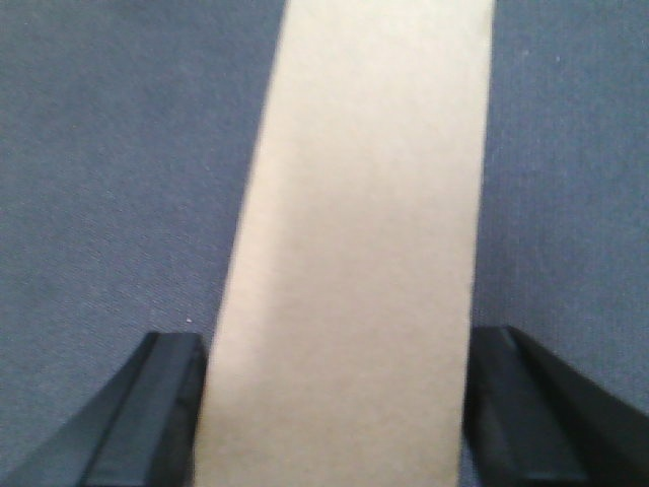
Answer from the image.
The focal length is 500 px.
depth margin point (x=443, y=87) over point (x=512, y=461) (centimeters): 2.7
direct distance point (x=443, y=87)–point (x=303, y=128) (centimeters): 2.7
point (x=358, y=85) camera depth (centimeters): 9.3
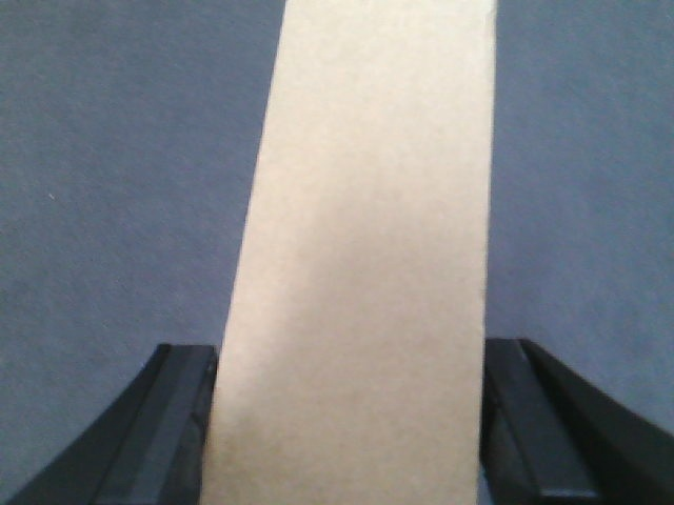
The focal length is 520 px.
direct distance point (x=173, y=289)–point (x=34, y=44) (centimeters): 20.6
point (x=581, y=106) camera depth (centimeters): 42.4
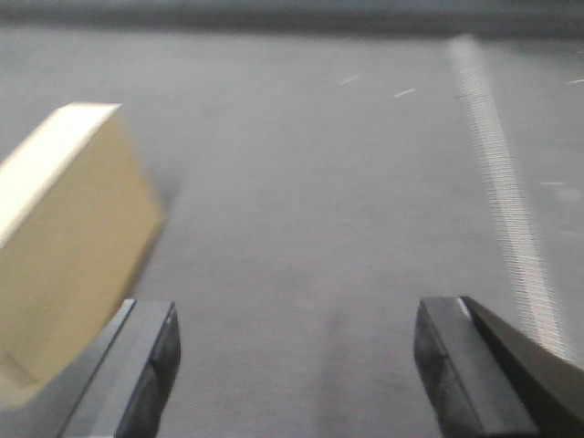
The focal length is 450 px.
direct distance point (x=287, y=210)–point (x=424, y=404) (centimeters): 25.2
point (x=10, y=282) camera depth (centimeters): 30.7
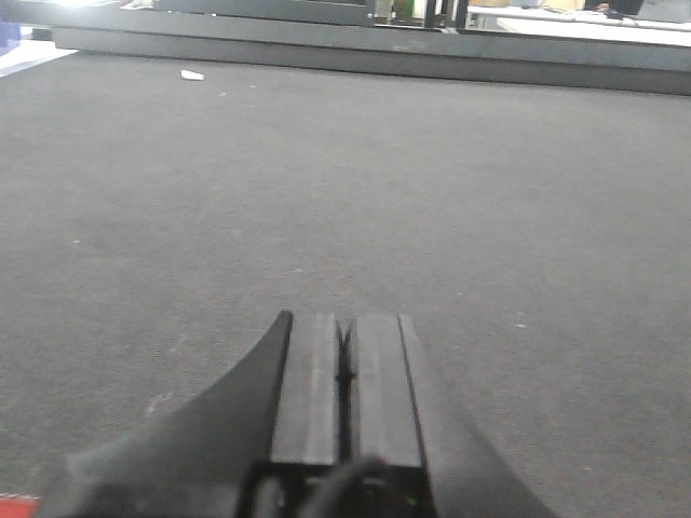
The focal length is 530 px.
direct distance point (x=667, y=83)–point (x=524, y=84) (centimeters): 26.0
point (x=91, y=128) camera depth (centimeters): 62.5
